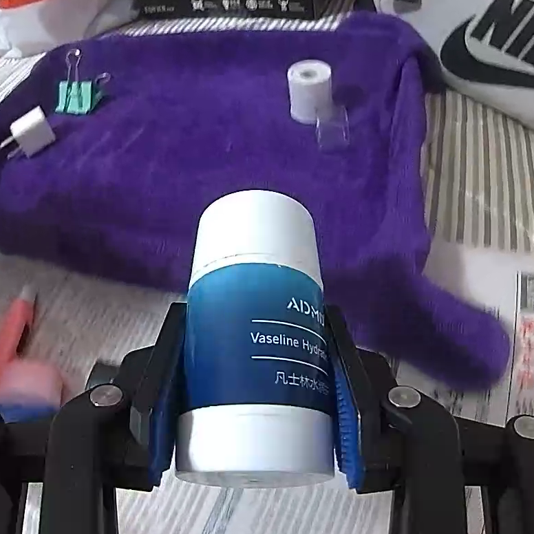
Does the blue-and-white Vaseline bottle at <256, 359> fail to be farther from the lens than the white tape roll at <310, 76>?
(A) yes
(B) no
(A)
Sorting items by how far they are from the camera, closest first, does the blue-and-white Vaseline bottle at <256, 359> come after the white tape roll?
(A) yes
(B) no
(B)
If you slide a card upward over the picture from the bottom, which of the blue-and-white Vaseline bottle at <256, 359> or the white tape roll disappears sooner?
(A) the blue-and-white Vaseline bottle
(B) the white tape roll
(A)
